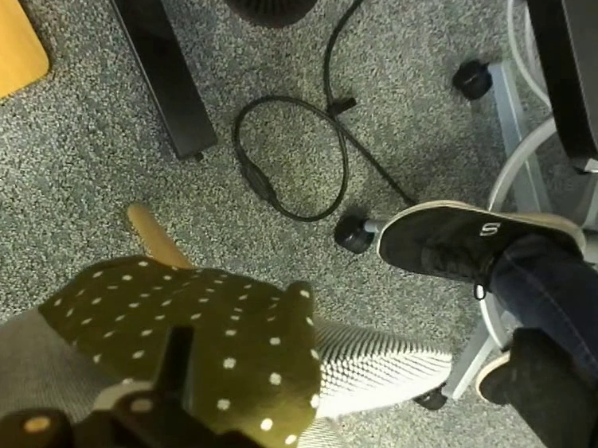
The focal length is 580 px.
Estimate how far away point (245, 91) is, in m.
1.023
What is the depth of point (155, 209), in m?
0.992
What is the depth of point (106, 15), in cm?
91.9
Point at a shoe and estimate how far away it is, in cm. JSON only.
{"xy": [445, 240], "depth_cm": 89.7}
